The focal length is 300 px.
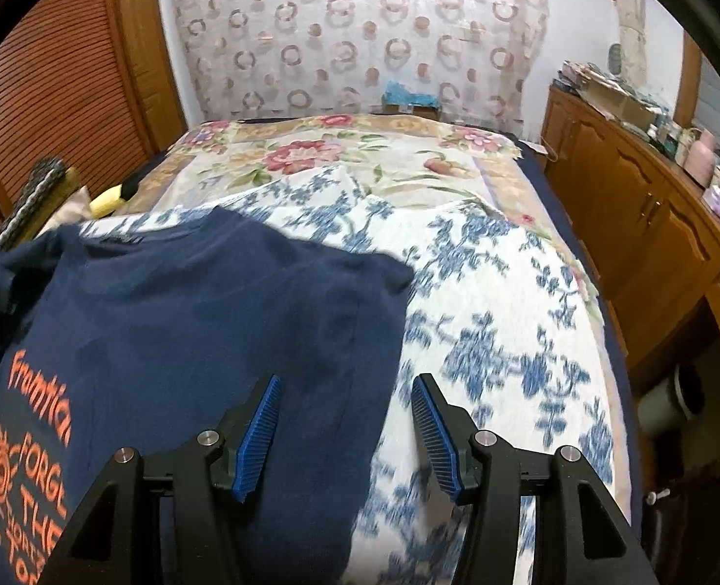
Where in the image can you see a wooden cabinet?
(642,205)

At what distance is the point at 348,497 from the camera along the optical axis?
0.084m

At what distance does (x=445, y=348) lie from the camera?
0.399 ft

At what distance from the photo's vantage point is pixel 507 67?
1.190 metres

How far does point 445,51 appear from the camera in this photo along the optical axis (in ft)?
4.040

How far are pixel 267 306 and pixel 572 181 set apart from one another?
1.663 metres

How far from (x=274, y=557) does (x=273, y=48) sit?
2.041 metres

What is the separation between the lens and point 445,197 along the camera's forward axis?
26.28 inches

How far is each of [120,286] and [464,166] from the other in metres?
0.871

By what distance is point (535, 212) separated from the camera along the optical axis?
64.3cm

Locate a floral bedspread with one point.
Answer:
(345, 169)

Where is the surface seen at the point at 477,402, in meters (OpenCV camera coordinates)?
(0.046, 0.042, 0.106)

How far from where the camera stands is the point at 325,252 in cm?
14.9

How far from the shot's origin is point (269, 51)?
1327mm

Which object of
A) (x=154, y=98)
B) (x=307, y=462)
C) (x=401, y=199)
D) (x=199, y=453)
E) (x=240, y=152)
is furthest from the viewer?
(x=154, y=98)

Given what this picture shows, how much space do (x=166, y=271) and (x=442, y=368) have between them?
0.151m

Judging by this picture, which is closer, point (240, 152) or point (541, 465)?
point (541, 465)

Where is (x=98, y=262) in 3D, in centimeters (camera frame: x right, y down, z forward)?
(-18.4, -2.3, 15.5)

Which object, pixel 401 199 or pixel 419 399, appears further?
pixel 401 199
